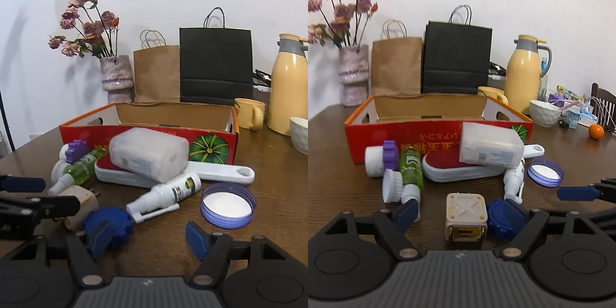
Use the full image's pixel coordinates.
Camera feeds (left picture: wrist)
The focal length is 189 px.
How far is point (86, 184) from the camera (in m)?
0.281
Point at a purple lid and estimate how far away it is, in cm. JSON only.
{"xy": [227, 205], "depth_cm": 21.0}
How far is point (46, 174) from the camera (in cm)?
32.4
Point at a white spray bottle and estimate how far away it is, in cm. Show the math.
Pixel: (168, 194)
Edges: (158, 184), (170, 211)
Size in pixels = √((170 − 158)² + (211 − 184)²) = 30 px
Actual size ≈ 3.4 cm
Distance from the camera = focal length × actual size ÷ size in pixels = 189 × 3.4 ÷ 30 = 21.4 cm
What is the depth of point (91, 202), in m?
0.205
